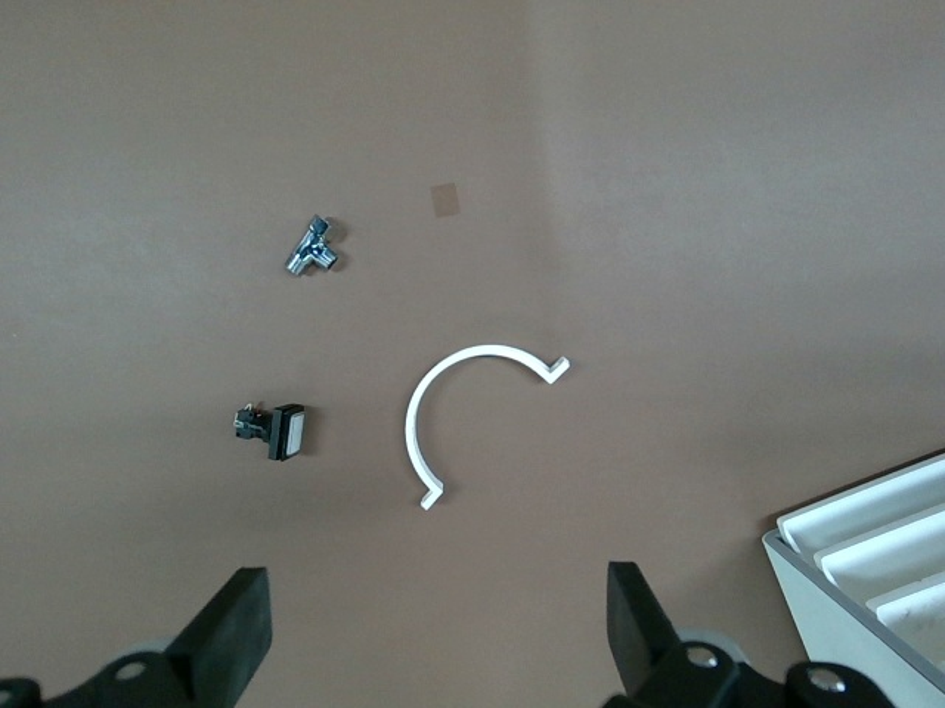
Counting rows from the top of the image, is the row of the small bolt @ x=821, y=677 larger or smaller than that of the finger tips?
larger

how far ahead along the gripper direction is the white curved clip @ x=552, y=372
~38.1 cm

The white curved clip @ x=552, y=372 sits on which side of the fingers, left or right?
right

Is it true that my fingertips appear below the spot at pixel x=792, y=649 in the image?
no

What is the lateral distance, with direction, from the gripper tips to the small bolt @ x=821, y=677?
right by 6.8 cm

